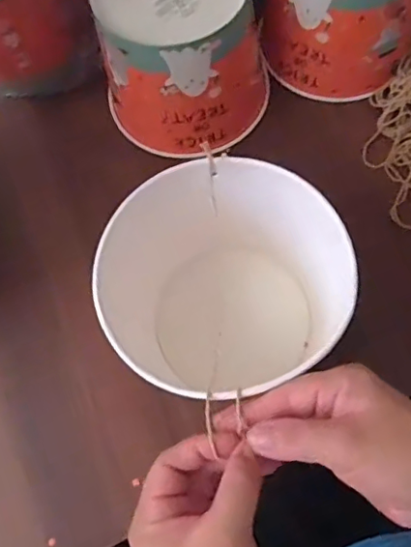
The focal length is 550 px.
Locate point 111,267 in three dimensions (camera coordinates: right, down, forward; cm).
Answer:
(-7.4, -0.6, 44.9)

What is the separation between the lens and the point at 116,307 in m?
0.456

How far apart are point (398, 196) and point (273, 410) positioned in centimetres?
27.1

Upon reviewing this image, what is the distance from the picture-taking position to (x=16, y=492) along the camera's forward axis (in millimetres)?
452

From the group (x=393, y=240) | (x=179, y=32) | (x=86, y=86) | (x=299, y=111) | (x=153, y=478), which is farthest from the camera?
(x=86, y=86)

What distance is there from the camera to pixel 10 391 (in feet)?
1.576

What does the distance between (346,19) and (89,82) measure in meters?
0.287

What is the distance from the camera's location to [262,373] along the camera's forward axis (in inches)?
18.11

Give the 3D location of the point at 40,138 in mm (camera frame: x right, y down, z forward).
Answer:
(-165, -136, 559)

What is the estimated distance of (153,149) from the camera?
1.768ft

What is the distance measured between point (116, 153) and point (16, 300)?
167 millimetres

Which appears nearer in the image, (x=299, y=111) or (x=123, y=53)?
(x=123, y=53)

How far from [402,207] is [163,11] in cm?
26.9

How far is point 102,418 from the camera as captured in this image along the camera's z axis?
0.465 metres

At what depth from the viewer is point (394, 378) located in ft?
1.485

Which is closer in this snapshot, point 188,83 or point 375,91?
point 188,83

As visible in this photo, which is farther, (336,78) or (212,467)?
(336,78)

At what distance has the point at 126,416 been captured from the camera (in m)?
0.461

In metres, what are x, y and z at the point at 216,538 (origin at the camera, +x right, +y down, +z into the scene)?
(0.006, 0.134, 0.287)

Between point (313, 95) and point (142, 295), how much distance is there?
26.4 centimetres

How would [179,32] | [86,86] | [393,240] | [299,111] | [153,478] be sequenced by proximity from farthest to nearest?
[86,86] > [299,111] > [393,240] > [179,32] > [153,478]

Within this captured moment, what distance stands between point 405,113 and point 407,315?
200mm

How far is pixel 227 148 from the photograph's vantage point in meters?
0.538
